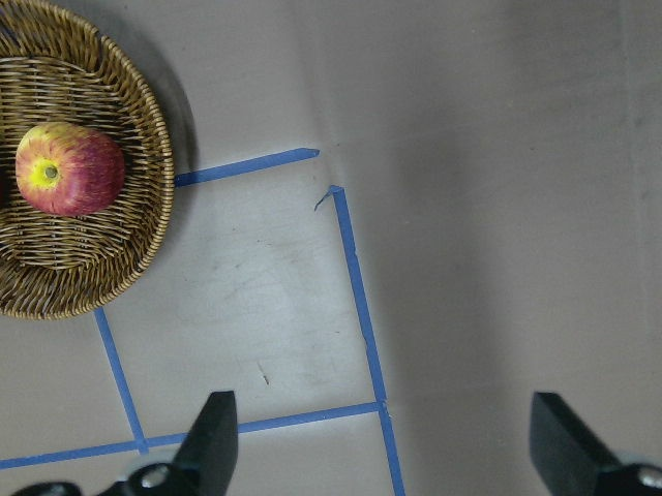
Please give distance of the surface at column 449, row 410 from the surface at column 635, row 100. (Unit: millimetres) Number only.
293
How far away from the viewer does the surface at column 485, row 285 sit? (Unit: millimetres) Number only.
402
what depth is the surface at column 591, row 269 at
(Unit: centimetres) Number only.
39.6
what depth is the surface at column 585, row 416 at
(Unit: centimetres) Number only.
42.5
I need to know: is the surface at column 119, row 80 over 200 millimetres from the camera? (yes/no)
yes
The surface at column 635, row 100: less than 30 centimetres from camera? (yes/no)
no
